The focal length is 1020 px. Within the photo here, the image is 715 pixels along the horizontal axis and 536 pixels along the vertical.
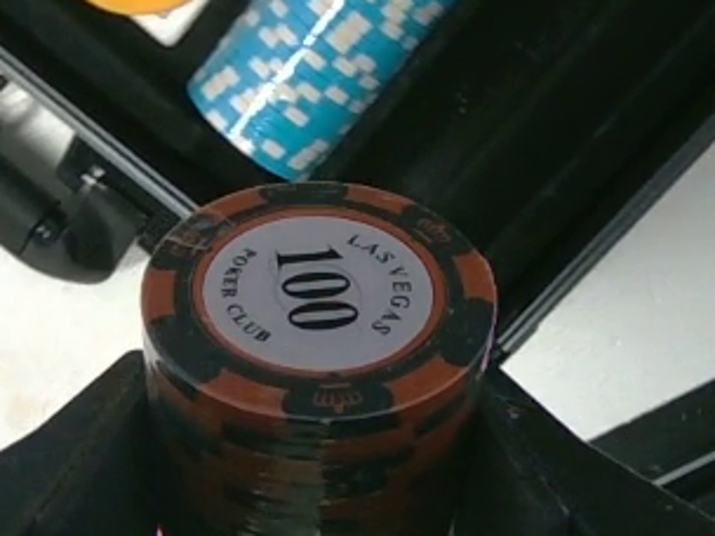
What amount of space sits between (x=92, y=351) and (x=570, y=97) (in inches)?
6.55

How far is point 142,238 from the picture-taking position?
0.281 m

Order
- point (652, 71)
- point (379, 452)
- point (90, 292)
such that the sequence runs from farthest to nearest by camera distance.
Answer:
point (90, 292)
point (652, 71)
point (379, 452)

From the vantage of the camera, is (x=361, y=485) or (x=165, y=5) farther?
(x=165, y=5)

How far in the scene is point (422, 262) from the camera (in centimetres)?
12.1

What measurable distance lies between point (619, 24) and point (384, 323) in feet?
0.593

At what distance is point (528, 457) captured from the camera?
103mm

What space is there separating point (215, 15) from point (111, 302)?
0.102 m

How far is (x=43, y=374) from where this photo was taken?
32.8 cm

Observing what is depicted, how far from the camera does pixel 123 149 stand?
0.250 meters

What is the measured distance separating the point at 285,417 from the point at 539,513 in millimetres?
27

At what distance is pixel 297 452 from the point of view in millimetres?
105

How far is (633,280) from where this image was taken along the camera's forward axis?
298 mm

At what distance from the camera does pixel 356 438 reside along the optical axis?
0.343 feet

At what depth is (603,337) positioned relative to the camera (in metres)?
0.305

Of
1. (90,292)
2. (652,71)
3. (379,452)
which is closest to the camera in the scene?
(379,452)

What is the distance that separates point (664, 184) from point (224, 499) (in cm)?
15.8

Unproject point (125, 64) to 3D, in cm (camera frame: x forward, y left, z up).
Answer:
(25.3, 5.8, 5.1)

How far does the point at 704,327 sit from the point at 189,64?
165 mm

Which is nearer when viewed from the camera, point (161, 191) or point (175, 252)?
point (175, 252)

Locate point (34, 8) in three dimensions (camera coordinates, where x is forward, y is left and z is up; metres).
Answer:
(0.250, 0.080, 0.065)

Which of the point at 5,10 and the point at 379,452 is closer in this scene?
the point at 379,452

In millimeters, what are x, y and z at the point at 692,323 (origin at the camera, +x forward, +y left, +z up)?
(301, -98, -16)
